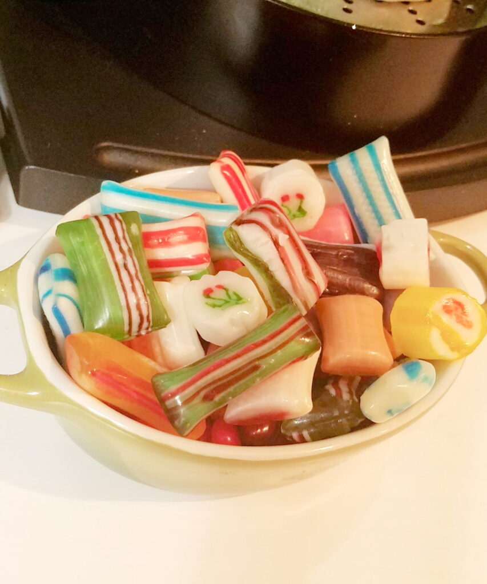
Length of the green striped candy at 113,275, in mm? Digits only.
27
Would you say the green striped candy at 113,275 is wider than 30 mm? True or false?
False.
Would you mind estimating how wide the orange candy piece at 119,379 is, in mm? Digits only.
12
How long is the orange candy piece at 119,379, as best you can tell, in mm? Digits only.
33
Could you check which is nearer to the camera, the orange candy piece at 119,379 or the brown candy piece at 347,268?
orange candy piece
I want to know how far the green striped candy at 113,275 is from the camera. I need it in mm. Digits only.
186
